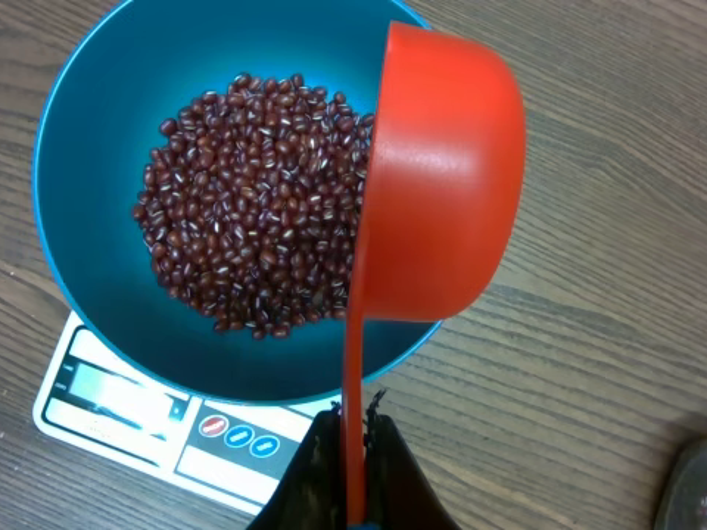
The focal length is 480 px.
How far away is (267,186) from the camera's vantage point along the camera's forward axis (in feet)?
0.711

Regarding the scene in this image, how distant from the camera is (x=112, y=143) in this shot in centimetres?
20.5

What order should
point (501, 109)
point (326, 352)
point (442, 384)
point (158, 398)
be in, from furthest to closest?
point (442, 384) > point (158, 398) > point (326, 352) > point (501, 109)

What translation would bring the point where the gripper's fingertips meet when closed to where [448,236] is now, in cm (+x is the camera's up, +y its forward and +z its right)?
(4.0, 0.6, 1.8)

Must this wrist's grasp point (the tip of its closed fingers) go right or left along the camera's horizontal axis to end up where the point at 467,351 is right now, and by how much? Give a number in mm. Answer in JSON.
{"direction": "right", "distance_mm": 65}

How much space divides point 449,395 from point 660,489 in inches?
5.63

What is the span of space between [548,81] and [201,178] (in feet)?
0.712

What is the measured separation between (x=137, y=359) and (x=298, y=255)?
0.264 ft

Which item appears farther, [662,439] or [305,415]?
[662,439]

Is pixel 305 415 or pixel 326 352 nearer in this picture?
pixel 326 352

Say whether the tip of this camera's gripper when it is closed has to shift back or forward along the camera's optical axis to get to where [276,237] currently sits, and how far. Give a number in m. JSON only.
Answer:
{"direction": "forward", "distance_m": 0.122}

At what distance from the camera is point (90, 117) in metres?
0.188

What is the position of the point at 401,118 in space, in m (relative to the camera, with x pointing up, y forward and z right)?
(0.030, 0.097, 0.010)

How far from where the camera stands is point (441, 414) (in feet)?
0.907

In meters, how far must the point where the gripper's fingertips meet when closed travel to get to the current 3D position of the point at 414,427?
0.193

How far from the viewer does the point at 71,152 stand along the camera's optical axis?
0.602ft

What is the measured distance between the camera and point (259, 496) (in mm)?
253

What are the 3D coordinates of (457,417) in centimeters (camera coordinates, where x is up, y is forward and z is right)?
(-8.9, 27.7, 6.1)

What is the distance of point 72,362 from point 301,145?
16.1cm

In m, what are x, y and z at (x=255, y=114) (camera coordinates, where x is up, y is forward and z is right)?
(0.071, 0.225, -0.046)

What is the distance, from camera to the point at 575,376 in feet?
0.927

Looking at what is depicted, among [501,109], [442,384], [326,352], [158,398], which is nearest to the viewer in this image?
[501,109]

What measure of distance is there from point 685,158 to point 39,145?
34.5cm

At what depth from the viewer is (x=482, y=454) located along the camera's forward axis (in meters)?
0.277

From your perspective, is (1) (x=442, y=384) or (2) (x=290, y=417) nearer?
(2) (x=290, y=417)

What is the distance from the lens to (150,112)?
21.6 cm

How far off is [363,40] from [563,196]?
0.526 ft
